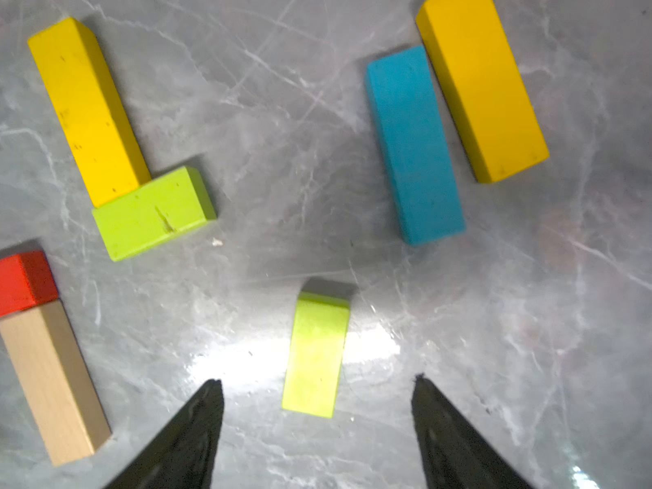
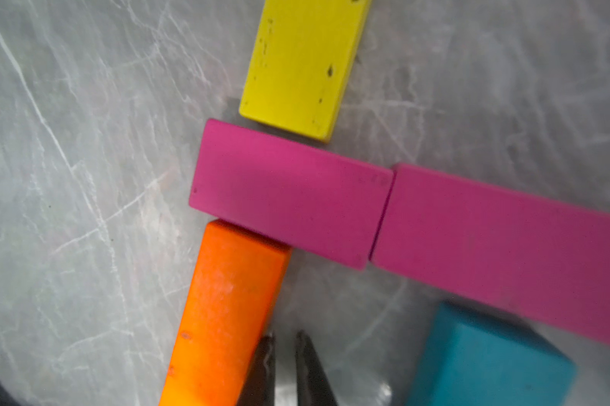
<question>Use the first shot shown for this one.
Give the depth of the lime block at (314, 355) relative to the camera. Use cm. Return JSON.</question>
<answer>{"answer_cm": 15.1}</answer>
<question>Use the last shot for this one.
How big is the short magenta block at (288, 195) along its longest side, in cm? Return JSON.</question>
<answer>{"answer_cm": 5.8}</answer>
